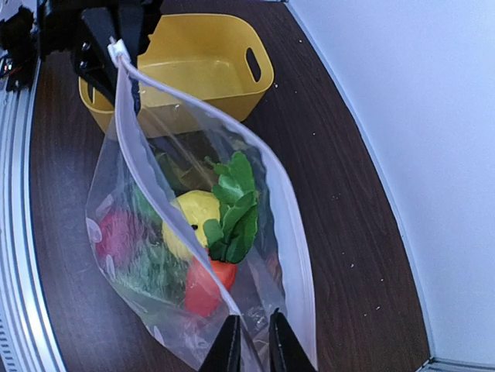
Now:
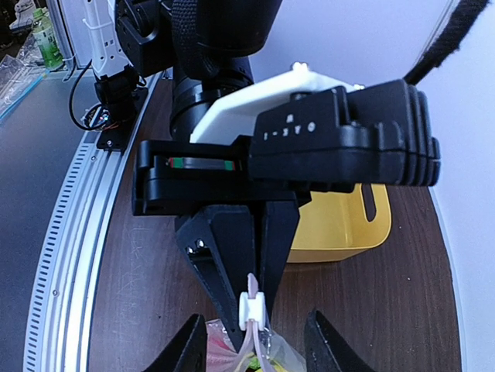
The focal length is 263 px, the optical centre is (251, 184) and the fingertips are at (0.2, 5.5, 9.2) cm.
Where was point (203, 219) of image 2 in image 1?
[80, 20]
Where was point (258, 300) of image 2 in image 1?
[119, 43]
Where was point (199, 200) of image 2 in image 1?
[75, 9]
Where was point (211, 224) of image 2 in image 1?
[84, 18]
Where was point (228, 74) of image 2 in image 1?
out of view
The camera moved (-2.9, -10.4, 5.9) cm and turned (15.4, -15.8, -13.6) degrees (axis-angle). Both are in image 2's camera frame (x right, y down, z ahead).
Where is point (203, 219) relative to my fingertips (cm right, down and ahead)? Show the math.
In image 1: (80, 20)
Lens distortion: too large to triangulate
Depth ≈ 10.8 cm
Right of the camera = (x - centre x) · depth / focal length = (203 - 251) · 10.8 / 263 = -2.0 cm
Down from the camera = (y - centre y) · depth / focal length = (219 - 184) · 10.8 / 263 = 1.4 cm
From the fingertips = (right, down, depth) - fingertips = (-2.0, 1.4, 10.8) - (0.2, 5.5, 9.2) = (-2.2, -4.1, 1.6) cm
Is that point where the fingertips would close? no
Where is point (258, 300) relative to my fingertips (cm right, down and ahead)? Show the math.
In image 1: (119, 43)
Lens distortion: too large to triangulate
Depth ≈ 9.9 cm
Right of the camera ≈ 0.3 cm
Down from the camera ≈ 4.7 cm
From the fingertips = (right, down, depth) - fingertips = (0.3, 4.7, 9.9) - (0.2, 5.5, 9.2) = (0.1, -0.8, 0.7) cm
Is that point where the fingertips would close? maybe
